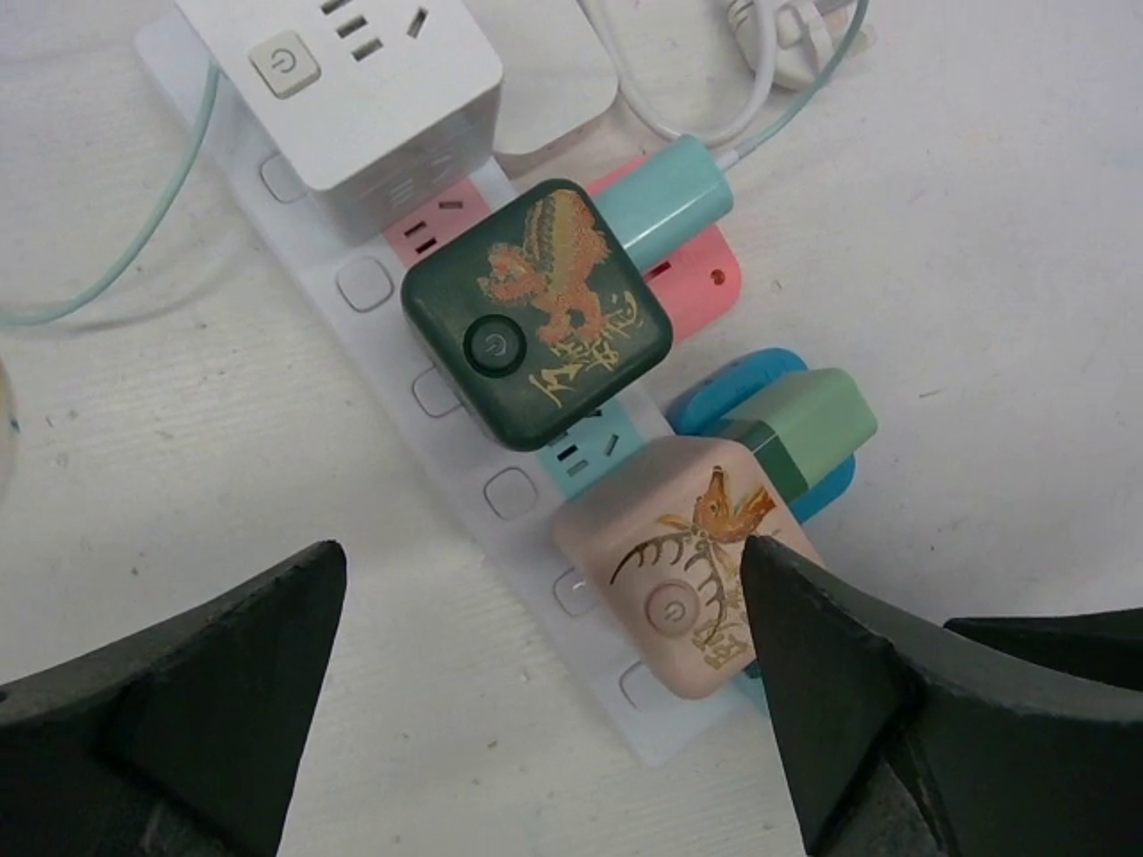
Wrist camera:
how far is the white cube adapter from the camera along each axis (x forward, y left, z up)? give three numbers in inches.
[6.7, 2.4, 3.3]
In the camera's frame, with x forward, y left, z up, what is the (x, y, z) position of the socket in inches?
[9.5, 2.2, 2.8]
